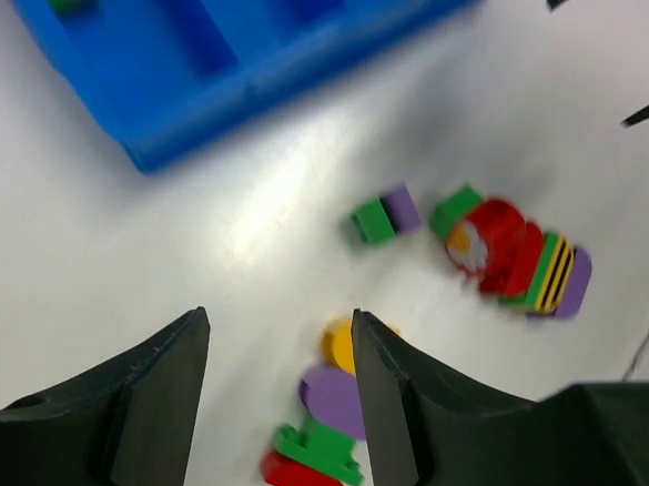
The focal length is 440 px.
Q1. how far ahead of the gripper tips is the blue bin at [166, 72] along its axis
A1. roughly 22.8 centimetres

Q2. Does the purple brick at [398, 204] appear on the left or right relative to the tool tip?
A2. right

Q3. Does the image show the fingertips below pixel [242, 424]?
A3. no

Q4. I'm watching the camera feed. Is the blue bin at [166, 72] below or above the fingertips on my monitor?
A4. above

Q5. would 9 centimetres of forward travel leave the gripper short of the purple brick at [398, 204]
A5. yes

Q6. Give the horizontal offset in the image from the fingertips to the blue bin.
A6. left by 8.6 centimetres

